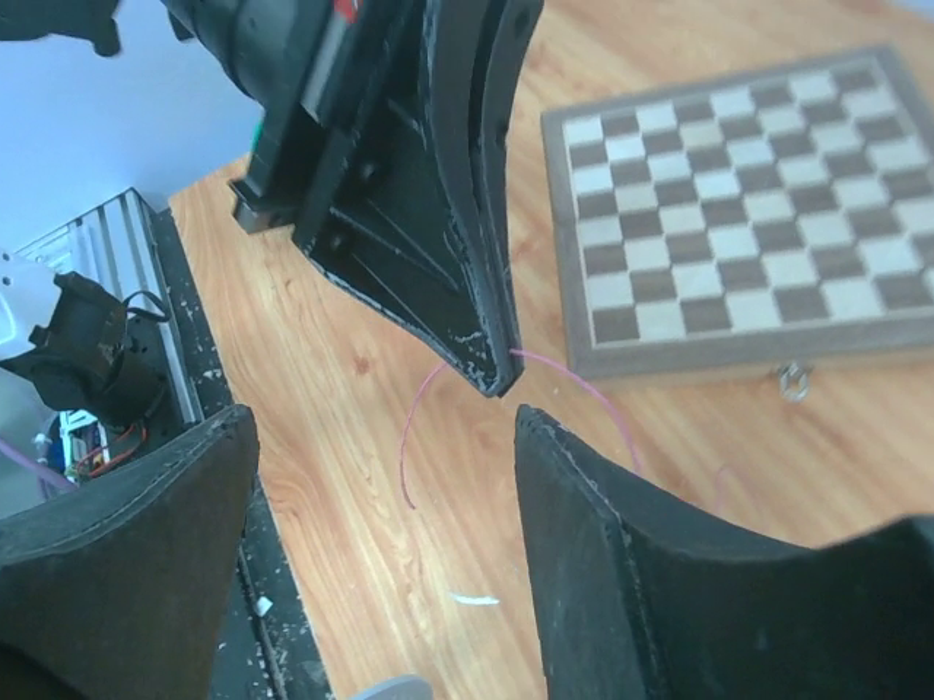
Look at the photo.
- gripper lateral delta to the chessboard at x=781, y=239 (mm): right 279
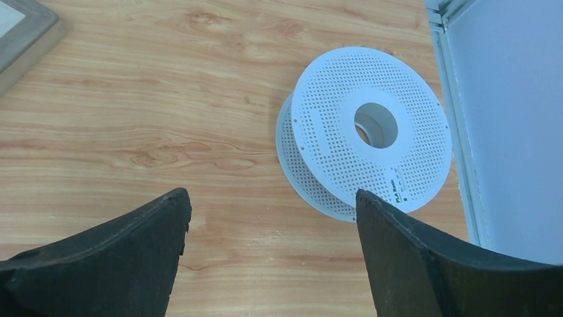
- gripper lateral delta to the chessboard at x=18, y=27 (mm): left 260
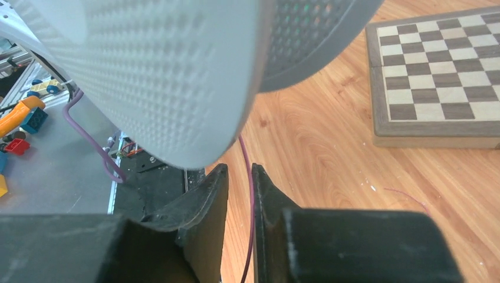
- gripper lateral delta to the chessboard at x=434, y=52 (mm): right 300
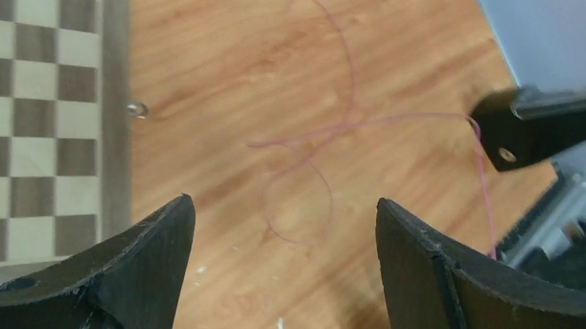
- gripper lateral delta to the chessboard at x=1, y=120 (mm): left 214
